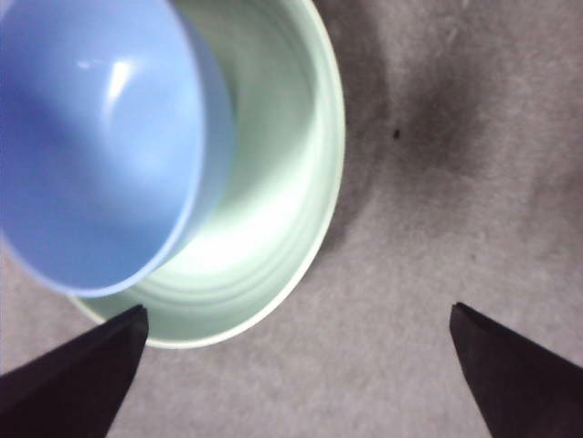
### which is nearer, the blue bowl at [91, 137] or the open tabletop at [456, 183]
Should be the open tabletop.

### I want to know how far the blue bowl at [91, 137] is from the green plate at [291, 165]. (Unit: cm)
About 12.1 cm apart.

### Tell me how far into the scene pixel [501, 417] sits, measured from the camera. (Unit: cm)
Its depth is about 9.7 cm.

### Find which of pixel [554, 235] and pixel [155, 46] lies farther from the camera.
It would be pixel [155, 46].

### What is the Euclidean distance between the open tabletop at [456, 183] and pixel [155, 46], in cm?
I get 16.2 cm.

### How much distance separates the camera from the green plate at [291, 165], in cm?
It's roughly 19.4 cm from the lens.

